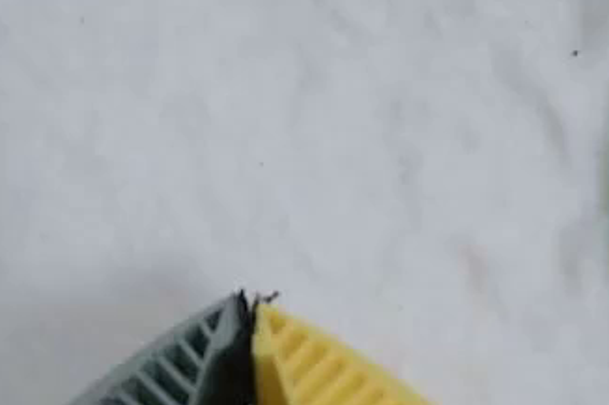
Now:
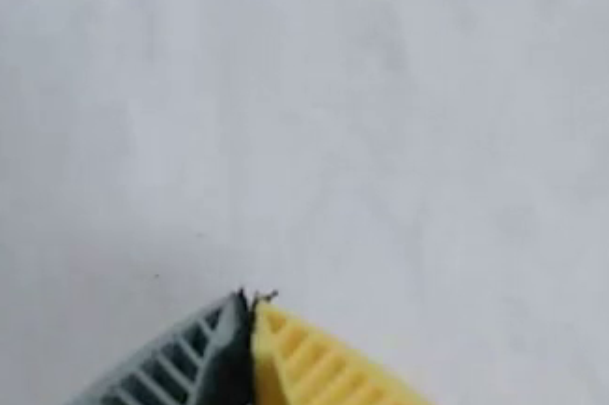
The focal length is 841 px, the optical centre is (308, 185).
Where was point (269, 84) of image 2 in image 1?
out of view
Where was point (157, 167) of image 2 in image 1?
out of view
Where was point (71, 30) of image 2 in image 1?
out of view
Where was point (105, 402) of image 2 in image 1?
on the gripper
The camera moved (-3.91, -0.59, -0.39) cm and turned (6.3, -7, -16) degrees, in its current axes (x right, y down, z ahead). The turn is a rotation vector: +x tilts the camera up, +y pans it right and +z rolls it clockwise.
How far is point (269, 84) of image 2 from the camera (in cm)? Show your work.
Match in image 1: out of view, so can't triangulate
Depth ≈ 17.4 cm
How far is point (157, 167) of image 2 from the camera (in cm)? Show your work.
Match in image 1: out of view, so can't triangulate
Depth ≈ 17.3 cm
